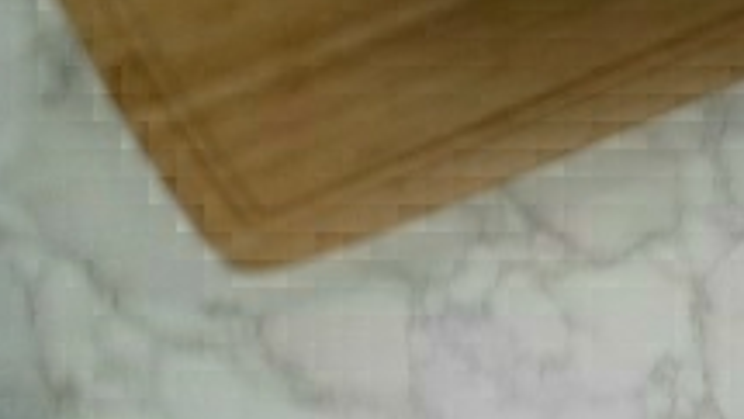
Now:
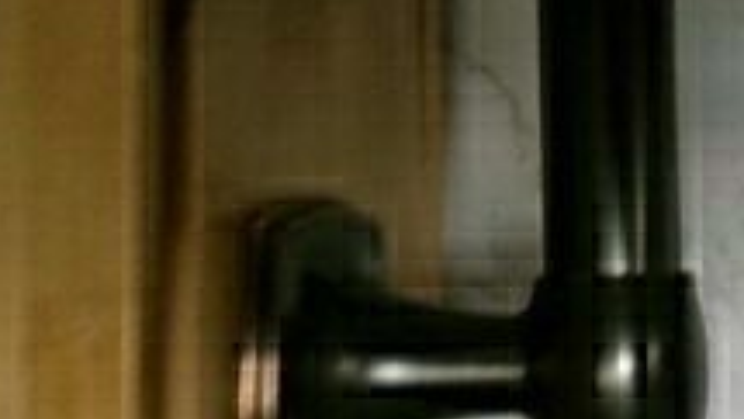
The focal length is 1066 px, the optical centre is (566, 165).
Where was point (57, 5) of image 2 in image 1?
out of view
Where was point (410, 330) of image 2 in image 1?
out of view
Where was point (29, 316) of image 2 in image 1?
out of view
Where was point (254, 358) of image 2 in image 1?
out of view
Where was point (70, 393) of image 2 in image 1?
out of view
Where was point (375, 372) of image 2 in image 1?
out of view
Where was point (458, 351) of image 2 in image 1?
out of view
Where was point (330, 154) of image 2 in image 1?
out of view
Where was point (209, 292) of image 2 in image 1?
out of view
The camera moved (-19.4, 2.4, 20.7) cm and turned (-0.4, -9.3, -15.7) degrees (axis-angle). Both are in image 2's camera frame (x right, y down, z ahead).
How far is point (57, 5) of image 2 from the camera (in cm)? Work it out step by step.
In image 1: out of view, so can't triangulate
Estimated depth ≈ 12.7 cm
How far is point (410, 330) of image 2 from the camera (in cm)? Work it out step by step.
In image 1: out of view, so can't triangulate
Estimated depth ≈ 16.0 cm
